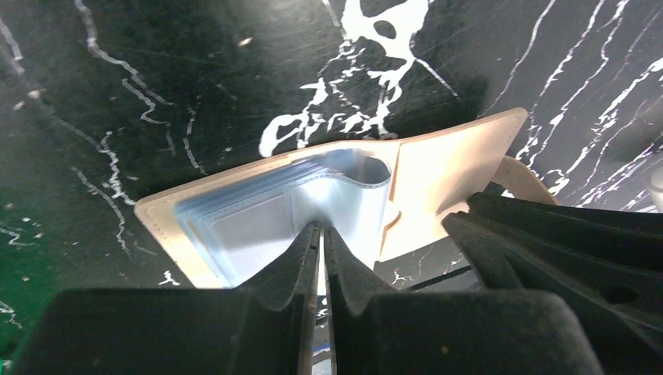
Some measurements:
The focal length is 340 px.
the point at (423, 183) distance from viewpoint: 16cm
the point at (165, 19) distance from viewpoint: 8cm
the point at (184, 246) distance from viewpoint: 14cm
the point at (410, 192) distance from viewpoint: 16cm
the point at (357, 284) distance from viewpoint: 8cm
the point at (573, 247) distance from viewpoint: 14cm
